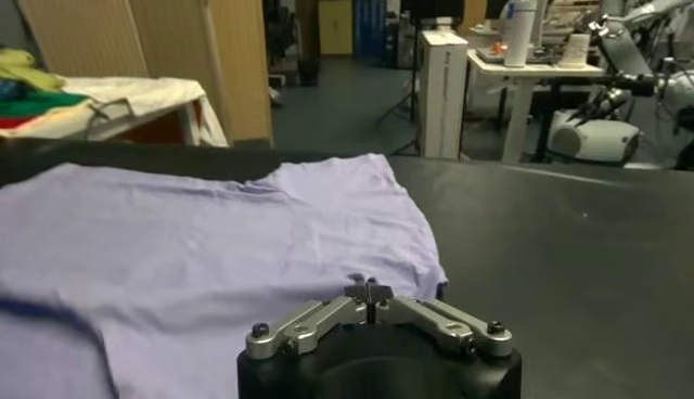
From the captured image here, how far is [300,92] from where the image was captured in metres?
4.38

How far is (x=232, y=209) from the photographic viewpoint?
41.3 centimetres

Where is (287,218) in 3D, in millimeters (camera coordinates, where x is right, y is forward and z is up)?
(-68, 395, -14)

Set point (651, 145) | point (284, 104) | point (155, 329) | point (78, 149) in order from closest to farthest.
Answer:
point (155, 329), point (78, 149), point (651, 145), point (284, 104)

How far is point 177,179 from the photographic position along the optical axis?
1.584 feet

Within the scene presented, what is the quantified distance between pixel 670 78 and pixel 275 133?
2564mm

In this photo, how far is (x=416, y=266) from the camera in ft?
1.00

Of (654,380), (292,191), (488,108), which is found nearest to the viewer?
(654,380)

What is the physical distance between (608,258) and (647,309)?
6.1 cm

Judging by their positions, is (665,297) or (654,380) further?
(665,297)

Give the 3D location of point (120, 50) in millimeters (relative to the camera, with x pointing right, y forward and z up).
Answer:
(-1340, 2071, 908)

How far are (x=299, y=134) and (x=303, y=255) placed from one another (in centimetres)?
281.1

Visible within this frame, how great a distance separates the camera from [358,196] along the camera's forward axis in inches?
16.95

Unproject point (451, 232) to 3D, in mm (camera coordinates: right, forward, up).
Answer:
(104, 364, -27)

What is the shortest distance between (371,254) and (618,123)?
2.74m

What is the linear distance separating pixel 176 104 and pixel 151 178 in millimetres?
668

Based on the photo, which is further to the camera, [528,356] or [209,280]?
[209,280]

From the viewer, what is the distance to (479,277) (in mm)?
307

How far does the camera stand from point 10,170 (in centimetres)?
53.7

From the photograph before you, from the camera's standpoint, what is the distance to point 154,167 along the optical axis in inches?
20.86

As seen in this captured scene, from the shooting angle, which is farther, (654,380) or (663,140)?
(663,140)

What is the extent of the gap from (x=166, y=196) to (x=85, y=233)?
0.10m

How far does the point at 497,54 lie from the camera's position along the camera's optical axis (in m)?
1.24
